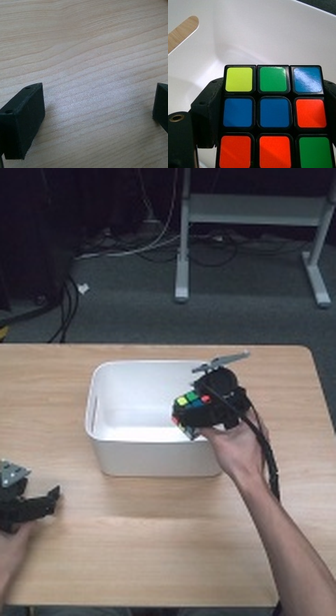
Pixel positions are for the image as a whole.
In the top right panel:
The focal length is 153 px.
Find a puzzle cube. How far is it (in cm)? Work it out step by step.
Location: (273, 117)
Edge pixels: (221, 116), (325, 116)
Size in pixels = 325 - 221 = 104 px
Real size: about 5.6 cm
Distance from the camera = focal length * real size / size in pixels = 153 * 5.6 / 104 = 8.2 cm
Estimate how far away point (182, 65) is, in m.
0.255
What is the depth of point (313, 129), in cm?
7.9
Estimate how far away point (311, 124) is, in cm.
8.0
